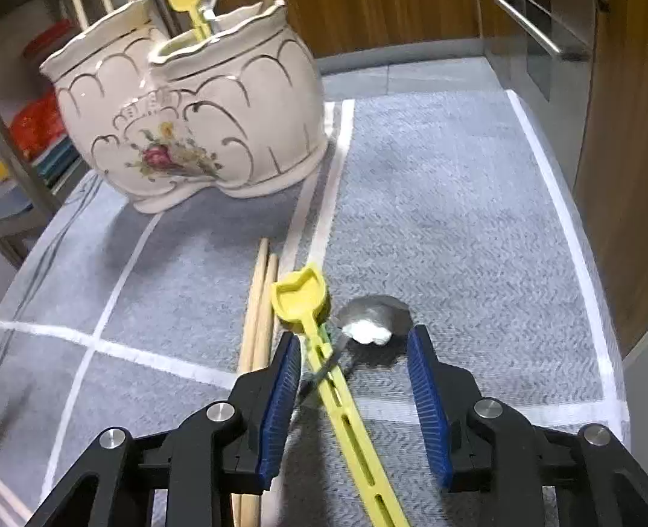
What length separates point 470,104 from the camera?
0.217 m

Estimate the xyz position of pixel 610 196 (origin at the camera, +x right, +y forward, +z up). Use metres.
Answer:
(0.442, 0.445, 0.101)

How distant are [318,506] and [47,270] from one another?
10.92 inches

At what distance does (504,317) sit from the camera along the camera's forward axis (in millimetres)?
125

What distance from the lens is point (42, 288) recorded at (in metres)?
0.233

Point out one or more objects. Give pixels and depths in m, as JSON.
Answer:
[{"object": "yellow scoop", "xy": [349, 412], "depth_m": 0.114}]

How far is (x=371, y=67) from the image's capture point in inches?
58.79

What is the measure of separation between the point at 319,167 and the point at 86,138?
147 millimetres

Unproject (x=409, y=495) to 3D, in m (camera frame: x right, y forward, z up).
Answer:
(0.025, 0.097, -0.072)

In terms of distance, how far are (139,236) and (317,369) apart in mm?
168

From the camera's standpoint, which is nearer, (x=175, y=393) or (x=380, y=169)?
(x=175, y=393)

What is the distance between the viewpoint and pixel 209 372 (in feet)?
0.486

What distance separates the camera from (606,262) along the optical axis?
488 mm

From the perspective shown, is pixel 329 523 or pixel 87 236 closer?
pixel 329 523

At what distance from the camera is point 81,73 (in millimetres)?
157

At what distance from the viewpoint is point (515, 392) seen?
0.107 metres

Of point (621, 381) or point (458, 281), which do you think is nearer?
point (621, 381)

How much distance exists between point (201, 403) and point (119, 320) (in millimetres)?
83
